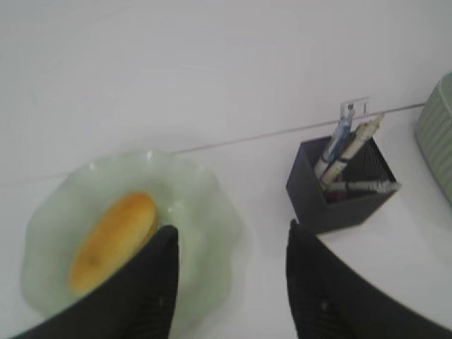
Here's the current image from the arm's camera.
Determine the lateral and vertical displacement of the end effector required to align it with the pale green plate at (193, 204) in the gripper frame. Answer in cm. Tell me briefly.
It's 4.2 centimetres left and 12.3 centimetres down.
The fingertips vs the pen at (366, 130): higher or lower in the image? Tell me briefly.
The fingertips are lower in the image.
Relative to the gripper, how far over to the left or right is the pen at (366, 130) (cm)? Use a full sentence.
For the fingers to line up with the pen at (366, 130), the hand should shift 12.5 centimetres right.
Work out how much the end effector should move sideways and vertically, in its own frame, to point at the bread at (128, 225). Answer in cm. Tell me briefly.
The gripper should go 10.2 centimetres left and 11.5 centimetres down.
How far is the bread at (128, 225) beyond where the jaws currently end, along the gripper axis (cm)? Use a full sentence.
The bread at (128, 225) lies ahead of the gripper tips, along the gripper axis, by 19.8 centimetres.
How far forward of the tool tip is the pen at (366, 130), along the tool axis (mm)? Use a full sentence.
Counting only the direction the gripper points, the pen at (366, 130) is ahead of the jaw tips by 209 millimetres.
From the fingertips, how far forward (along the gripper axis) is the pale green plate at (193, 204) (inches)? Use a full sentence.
Along the gripper's pointing direction, the pale green plate at (193, 204) lies ahead of the fingertips by 10.1 inches.
